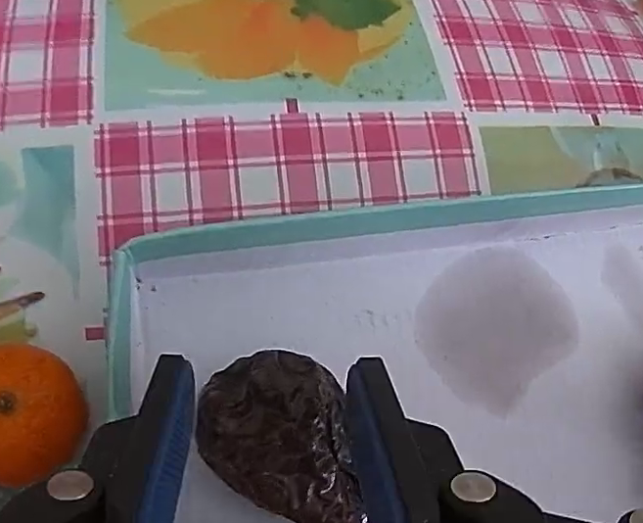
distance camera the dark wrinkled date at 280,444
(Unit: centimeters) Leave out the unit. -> 11.5
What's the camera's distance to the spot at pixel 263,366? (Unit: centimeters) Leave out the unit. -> 12.3
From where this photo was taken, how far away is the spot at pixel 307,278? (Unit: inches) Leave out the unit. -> 6.6
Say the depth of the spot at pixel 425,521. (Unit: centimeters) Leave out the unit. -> 7.3
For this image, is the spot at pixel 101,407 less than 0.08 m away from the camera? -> no
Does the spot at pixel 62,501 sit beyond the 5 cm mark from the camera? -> yes
